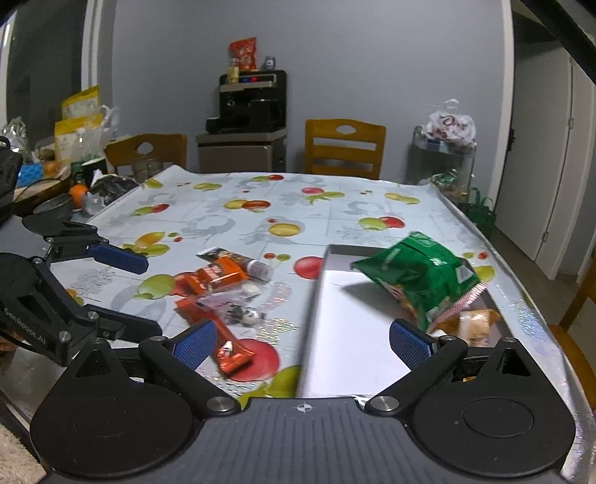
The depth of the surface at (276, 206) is 0.58 meters.
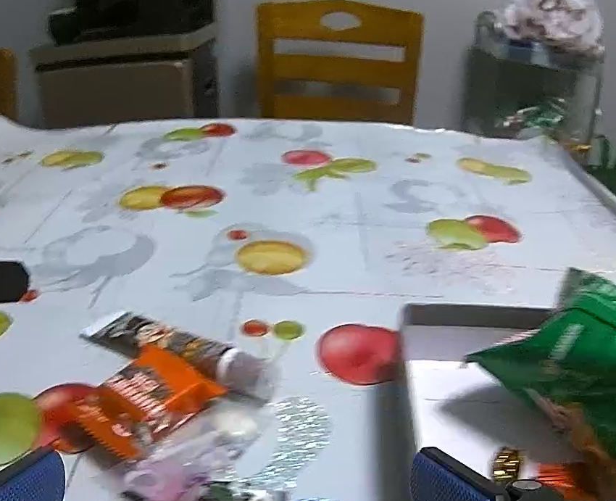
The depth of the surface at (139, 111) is 1.19 meters.
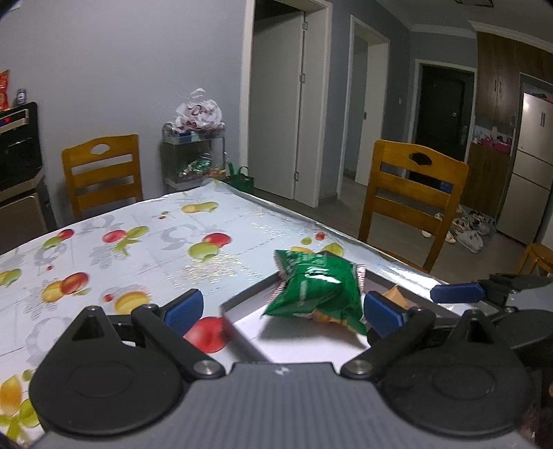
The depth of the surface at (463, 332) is 0.07 meters.
